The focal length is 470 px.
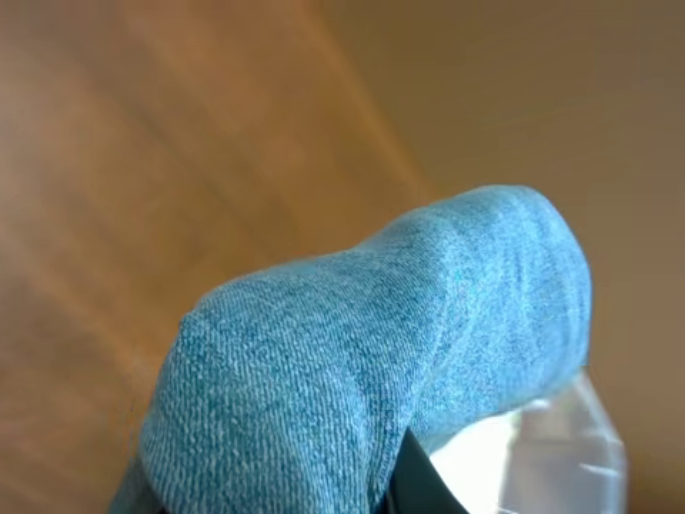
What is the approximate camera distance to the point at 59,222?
262mm

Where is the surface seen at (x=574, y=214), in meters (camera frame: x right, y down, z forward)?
(0.250, -0.046, 0.514)

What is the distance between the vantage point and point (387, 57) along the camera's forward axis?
1.573 ft

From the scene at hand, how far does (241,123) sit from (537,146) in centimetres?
29.8

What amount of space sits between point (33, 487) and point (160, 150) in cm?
21.8

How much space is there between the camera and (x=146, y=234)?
30.1 centimetres

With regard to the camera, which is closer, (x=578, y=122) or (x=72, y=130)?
(x=72, y=130)

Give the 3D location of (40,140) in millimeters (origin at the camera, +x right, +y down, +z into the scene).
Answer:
(-179, -69, 263)

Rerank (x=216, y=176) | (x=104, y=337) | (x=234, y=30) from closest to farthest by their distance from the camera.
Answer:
(x=104, y=337) → (x=216, y=176) → (x=234, y=30)

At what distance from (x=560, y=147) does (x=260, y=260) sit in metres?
0.32

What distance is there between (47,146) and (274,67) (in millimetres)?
225

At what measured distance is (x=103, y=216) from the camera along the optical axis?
28.2 centimetres

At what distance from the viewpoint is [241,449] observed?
6.8 centimetres

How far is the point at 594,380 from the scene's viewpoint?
26.78 inches

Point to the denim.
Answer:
(401, 356)

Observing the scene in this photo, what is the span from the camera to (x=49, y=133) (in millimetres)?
267

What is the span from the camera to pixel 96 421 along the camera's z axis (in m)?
0.26

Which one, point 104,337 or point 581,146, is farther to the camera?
point 581,146
